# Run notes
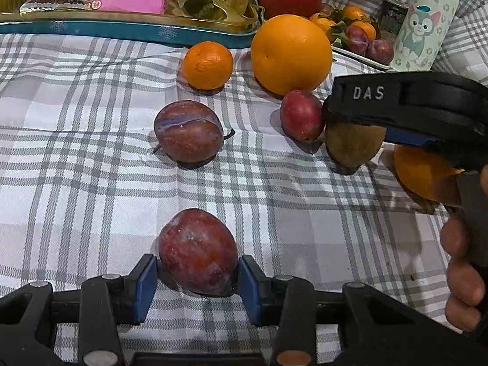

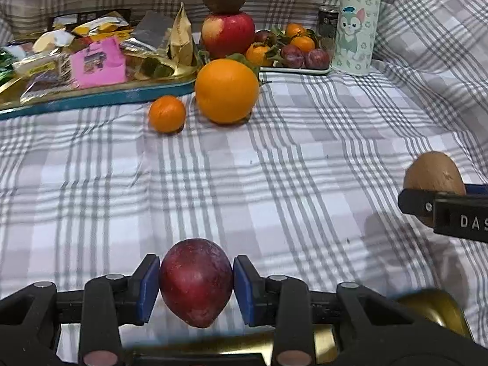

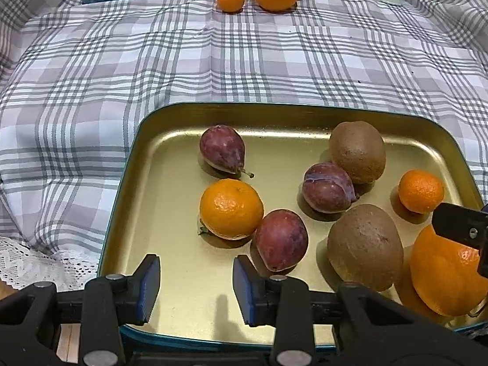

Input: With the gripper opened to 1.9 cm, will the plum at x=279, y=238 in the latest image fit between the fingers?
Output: No
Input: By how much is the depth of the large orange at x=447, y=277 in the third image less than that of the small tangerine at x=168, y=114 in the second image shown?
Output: 17.2 cm
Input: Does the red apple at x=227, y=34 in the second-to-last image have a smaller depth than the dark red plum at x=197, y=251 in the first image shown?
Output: No
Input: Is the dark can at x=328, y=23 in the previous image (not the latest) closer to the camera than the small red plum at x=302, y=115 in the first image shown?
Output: No
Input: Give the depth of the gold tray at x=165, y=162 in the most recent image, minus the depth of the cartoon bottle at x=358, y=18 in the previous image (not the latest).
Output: -10.6 cm
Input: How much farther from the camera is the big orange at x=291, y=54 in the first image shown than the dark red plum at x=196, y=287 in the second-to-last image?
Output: 9.9 cm
